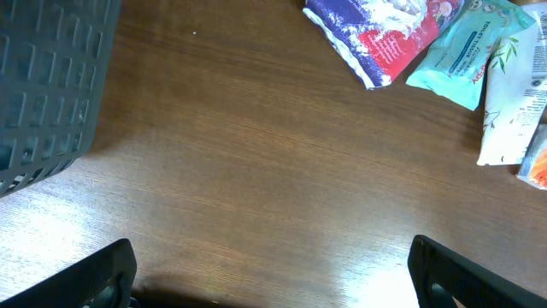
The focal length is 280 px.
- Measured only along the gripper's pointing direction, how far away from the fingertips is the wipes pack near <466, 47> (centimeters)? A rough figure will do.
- It's 26 cm.
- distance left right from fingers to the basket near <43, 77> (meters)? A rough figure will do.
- It comes to 0.19 m to the left.
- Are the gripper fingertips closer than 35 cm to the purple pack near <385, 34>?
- Yes
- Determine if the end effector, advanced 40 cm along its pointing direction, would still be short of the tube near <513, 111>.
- No
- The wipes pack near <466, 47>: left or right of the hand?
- Right, judging by the image.
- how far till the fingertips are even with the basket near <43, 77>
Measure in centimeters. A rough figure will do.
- 16 cm ahead.
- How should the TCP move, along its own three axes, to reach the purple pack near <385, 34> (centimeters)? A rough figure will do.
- Go 12 cm to the right, 6 cm up and 24 cm forward.
